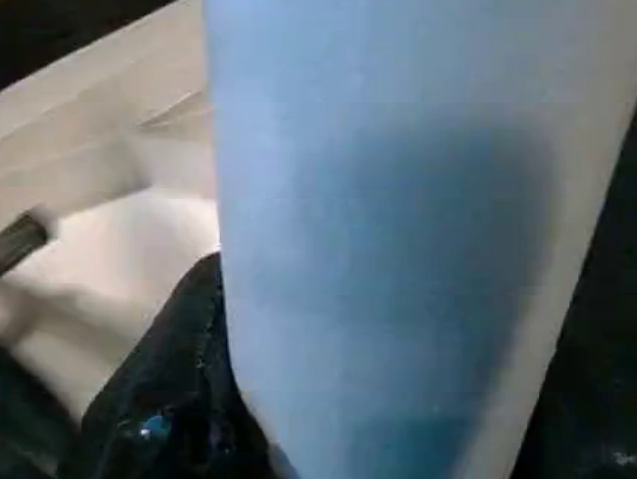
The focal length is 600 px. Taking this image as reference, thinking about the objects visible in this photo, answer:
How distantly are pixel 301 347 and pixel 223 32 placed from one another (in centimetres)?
3.1

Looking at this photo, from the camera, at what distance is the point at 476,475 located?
70 millimetres

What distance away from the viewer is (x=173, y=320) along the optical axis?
0.249ft

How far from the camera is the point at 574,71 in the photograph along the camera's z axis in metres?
0.046

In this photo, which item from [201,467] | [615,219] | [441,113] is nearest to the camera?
[441,113]

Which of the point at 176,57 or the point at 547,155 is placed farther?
the point at 176,57

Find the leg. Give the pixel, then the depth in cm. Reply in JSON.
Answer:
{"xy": [428, 189], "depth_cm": 4.9}

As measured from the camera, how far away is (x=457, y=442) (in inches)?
2.55

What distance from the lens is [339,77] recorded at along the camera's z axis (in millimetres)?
46

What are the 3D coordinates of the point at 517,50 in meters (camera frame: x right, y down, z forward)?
(0.015, -0.014, 0.044)

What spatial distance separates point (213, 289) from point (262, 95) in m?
0.038

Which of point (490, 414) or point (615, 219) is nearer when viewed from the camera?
point (490, 414)

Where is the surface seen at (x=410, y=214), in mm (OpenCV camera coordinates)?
(8, -2, 50)

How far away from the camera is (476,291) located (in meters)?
0.054

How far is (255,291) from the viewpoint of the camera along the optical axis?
6.1 centimetres

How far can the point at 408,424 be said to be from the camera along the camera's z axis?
0.062 m
